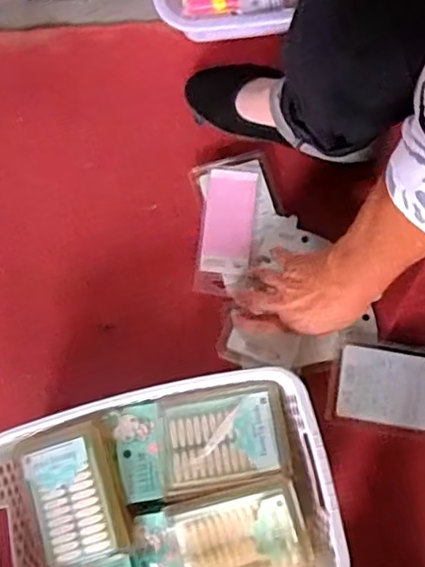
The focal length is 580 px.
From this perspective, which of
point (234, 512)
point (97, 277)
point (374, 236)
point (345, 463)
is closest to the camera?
point (374, 236)

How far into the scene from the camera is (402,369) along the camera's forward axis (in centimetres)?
59.7

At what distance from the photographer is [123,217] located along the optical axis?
66.2 cm

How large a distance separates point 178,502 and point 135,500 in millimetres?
41

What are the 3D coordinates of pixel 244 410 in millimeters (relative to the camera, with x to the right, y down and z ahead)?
(30, 117, 553)

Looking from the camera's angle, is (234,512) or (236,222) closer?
(234,512)

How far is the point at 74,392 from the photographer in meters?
0.629

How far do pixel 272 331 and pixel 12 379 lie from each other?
28.6 cm

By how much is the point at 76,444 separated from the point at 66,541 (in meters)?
0.083

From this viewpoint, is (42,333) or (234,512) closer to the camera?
(234,512)

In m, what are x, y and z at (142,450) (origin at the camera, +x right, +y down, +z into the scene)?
(-0.066, 0.156, 0.565)

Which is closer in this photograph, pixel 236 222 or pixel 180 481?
pixel 180 481

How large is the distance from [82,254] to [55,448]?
0.695ft

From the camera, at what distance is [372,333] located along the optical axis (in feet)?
1.977

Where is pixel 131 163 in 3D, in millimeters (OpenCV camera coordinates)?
(-96, -141, 672)

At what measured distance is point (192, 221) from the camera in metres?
0.653

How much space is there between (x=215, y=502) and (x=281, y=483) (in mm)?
62

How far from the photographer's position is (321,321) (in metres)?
0.534

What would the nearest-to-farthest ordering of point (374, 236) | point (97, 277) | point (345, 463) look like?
point (374, 236) < point (345, 463) < point (97, 277)

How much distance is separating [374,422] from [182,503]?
205 mm

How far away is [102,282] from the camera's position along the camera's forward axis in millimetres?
651

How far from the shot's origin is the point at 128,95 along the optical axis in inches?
27.07

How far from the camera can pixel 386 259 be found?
42.1cm
